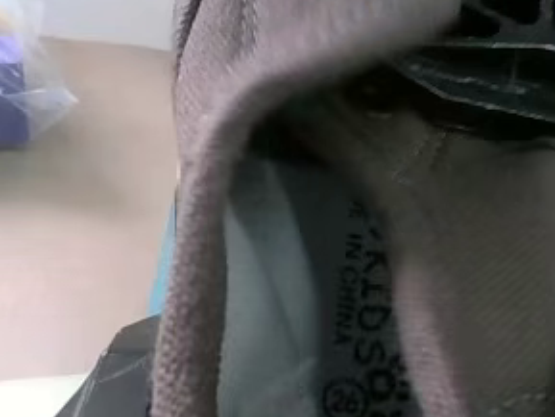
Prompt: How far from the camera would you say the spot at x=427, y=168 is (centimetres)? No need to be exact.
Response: 8 centimetres.

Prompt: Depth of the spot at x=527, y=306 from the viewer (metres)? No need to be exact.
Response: 0.08 metres.

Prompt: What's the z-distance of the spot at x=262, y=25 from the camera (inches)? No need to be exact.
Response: 3 inches.

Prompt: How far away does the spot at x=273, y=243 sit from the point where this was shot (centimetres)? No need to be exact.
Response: 8 centimetres.

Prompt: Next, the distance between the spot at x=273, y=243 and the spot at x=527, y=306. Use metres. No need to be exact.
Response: 0.03 metres.

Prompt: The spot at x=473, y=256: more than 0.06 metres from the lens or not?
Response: Yep.

